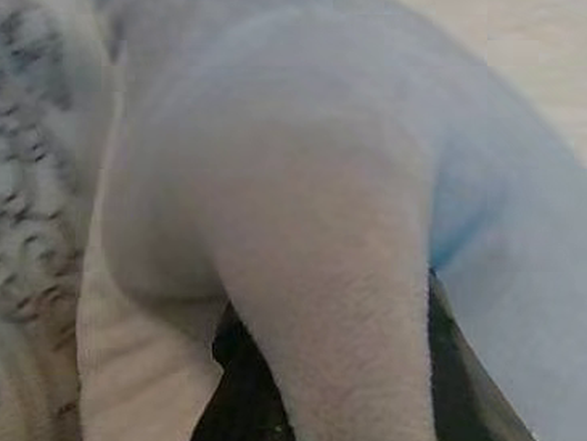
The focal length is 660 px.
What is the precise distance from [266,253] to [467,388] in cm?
2.4

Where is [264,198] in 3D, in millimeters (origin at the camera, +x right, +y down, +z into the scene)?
(-3, -2, 73)

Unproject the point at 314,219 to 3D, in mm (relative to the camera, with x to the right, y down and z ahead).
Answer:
(2, 0, 68)

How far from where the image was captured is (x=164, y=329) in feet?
0.442

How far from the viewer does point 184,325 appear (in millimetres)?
127

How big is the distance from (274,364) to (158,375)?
0.242 feet

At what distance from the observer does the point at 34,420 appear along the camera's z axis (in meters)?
0.168

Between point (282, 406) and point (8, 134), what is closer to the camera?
point (282, 406)

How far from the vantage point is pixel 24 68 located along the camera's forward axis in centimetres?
25.3

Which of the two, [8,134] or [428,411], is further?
[8,134]

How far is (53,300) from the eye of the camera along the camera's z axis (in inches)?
8.04

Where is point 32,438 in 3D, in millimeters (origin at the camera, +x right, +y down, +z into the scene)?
(-66, 56, 164)

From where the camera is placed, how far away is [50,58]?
0.908 feet

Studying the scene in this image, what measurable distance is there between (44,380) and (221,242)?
0.129m

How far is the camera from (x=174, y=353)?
0.129m

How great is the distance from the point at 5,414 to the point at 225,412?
0.399ft

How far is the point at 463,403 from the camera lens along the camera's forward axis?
59 mm

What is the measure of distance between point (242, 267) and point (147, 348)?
7.6 centimetres

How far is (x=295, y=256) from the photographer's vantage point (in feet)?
0.218
